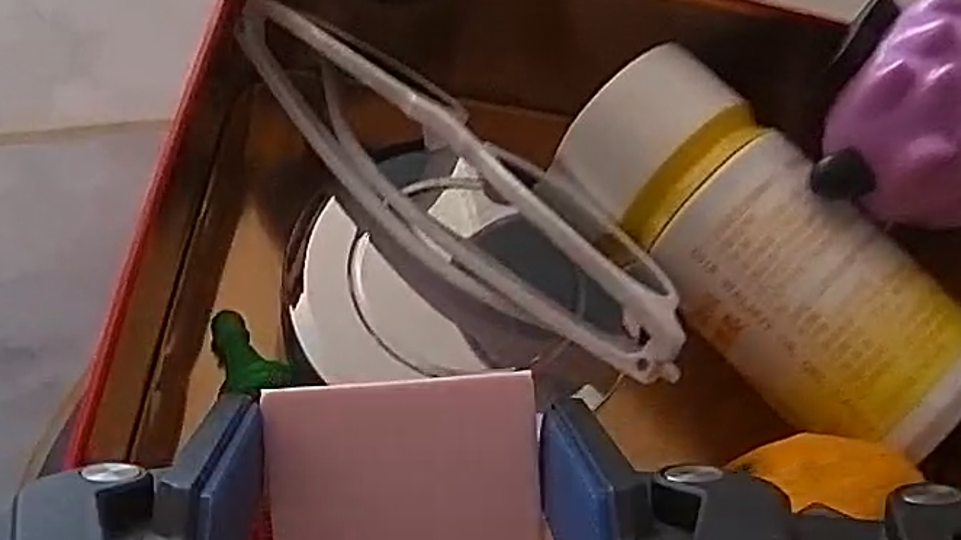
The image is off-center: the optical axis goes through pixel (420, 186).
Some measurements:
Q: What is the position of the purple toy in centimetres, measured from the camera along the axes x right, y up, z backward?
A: [10.7, 1.2, -19.3]
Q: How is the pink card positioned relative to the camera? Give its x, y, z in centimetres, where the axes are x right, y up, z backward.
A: [0.0, -5.1, -14.9]
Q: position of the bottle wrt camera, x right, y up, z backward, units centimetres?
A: [7.9, -1.5, -21.2]
